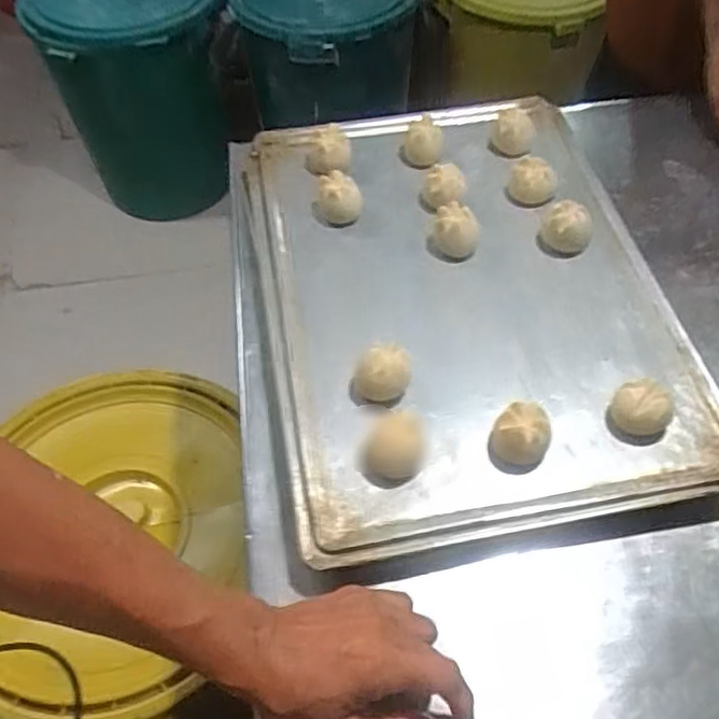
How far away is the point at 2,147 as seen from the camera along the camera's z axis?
2075mm

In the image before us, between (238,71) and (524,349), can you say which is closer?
(524,349)

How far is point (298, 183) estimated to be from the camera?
67.2 centimetres

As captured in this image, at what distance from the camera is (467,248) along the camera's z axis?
0.613 meters

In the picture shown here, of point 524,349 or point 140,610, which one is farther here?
point 524,349

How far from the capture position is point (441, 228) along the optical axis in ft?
1.995

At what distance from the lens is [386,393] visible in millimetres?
524

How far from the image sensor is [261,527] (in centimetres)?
51.3

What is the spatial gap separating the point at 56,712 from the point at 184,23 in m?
1.433

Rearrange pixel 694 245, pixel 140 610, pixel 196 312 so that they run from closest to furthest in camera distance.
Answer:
pixel 140 610, pixel 694 245, pixel 196 312

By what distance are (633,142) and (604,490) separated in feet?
1.492

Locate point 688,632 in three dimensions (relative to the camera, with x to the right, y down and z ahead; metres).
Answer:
(0.225, 0.186, 0.458)

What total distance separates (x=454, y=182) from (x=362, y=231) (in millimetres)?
99

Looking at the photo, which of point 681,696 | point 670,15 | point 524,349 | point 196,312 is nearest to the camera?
point 681,696

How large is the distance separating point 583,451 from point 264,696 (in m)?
0.285

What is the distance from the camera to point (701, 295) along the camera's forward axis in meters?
0.633

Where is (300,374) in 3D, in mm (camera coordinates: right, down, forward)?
(-49, 12, 563)

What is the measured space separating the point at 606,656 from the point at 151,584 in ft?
0.986

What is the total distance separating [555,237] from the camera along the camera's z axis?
604 mm

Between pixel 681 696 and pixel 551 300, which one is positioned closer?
pixel 681 696

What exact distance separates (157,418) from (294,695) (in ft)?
1.920

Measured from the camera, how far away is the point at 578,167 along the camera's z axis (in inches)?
27.93

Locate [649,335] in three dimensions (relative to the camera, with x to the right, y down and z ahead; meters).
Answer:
(0.242, -0.020, 0.560)
